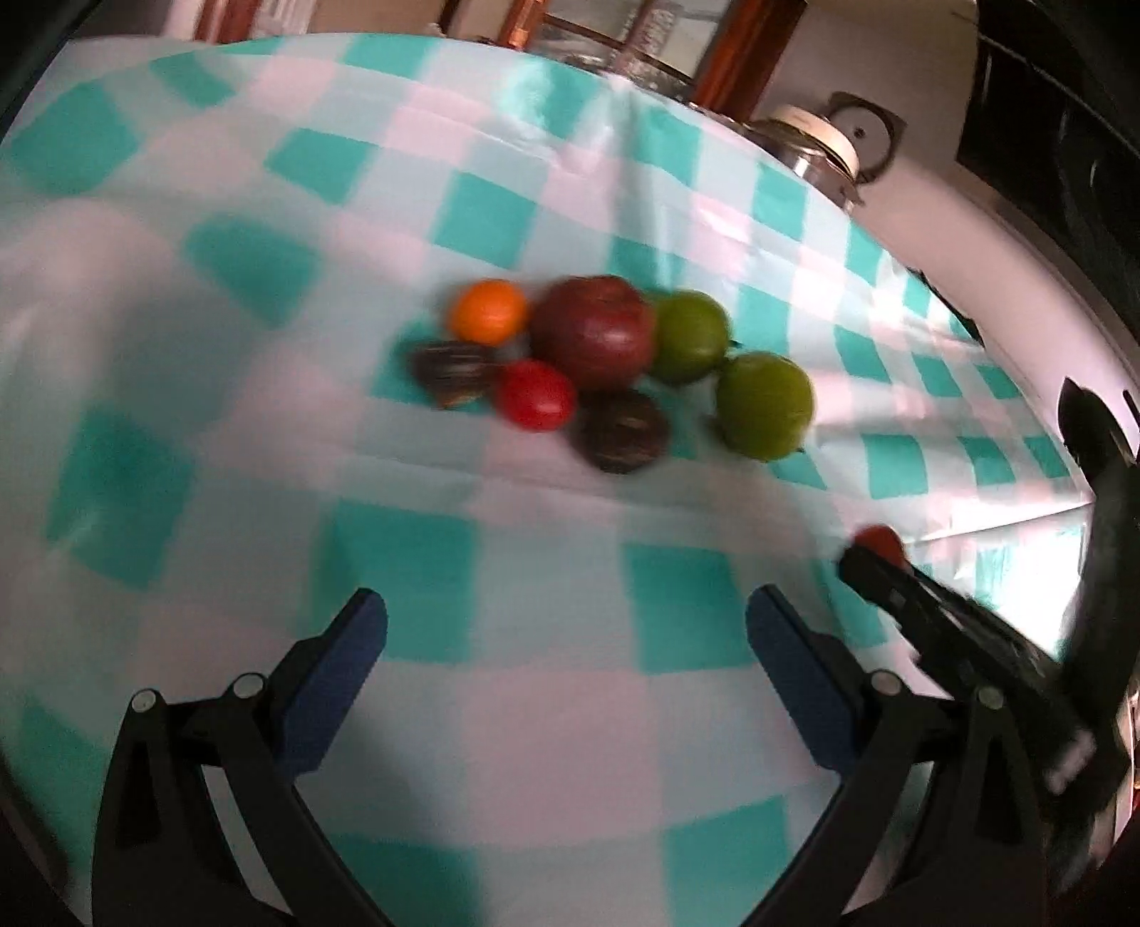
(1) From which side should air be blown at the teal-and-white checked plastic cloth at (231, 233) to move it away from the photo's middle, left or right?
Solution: right
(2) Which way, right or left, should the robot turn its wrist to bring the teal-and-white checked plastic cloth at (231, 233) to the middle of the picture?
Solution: left
